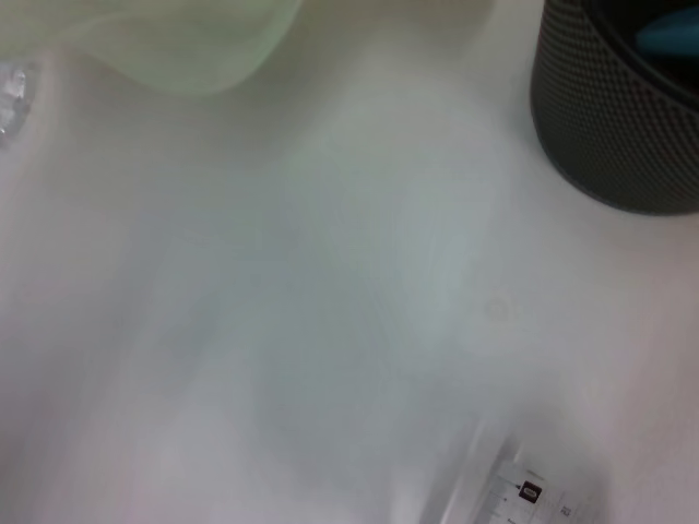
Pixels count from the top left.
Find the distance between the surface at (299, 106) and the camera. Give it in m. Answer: approx. 0.226 m
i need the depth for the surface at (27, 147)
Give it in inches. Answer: approx. 9.7 in
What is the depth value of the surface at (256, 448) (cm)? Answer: approx. 22.1 cm
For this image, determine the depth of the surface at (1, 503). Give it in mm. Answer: approx. 239 mm
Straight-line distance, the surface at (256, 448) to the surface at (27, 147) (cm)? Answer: approx. 13.9 cm
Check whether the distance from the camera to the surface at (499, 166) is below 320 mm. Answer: yes
